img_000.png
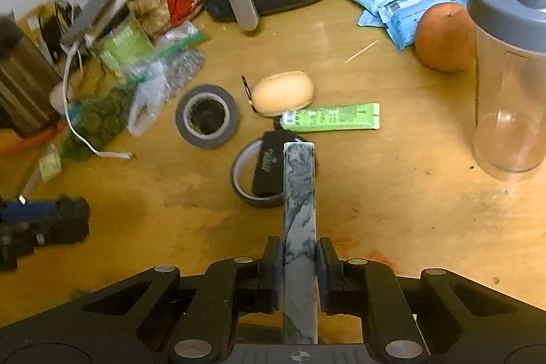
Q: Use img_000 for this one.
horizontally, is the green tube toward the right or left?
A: right
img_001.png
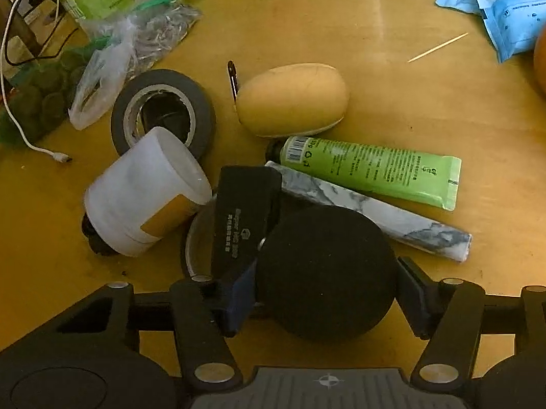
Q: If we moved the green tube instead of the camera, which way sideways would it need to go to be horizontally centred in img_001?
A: left
